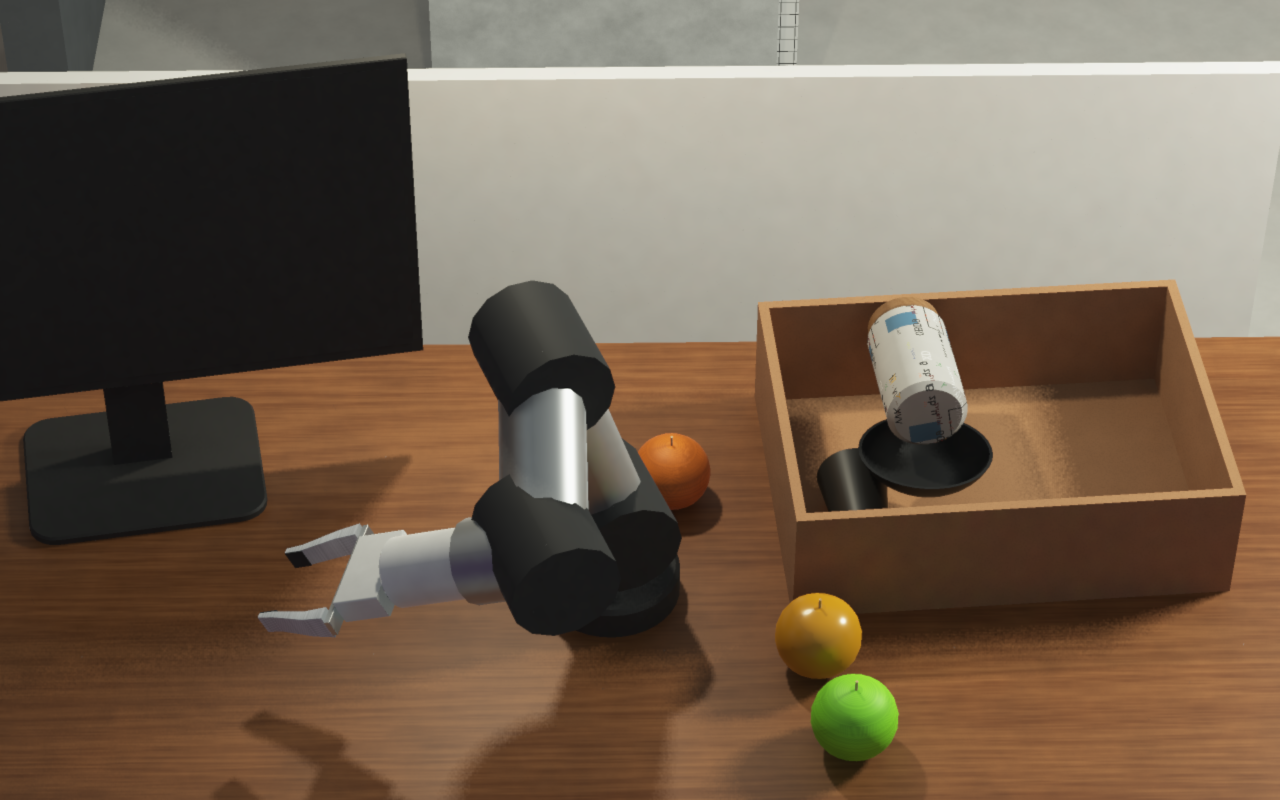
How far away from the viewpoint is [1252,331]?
440.7cm

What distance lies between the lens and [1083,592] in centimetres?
292.5

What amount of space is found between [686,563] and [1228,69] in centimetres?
81.1

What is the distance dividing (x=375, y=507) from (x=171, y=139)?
0.423m

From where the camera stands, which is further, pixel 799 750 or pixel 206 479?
pixel 206 479

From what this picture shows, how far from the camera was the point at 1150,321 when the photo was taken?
10.185 ft

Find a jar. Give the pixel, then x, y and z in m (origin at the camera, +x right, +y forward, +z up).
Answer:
(916, 371), at (0.251, 2.942, 0.026)

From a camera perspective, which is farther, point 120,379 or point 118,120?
point 120,379

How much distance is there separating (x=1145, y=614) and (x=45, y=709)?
0.982 m

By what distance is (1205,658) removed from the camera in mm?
2877

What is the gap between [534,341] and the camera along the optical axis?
267.7cm

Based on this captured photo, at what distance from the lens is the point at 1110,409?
312.1 centimetres

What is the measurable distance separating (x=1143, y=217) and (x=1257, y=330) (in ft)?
3.422

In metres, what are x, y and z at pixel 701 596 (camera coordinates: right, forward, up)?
(0.056, 2.934, -0.178)

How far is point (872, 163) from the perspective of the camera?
11.035 feet

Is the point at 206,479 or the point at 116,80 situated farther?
the point at 116,80

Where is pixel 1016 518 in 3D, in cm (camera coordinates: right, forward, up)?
(33.2, 285.6, -10.5)

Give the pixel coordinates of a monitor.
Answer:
[194,274]

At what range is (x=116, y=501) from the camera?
301.2 cm
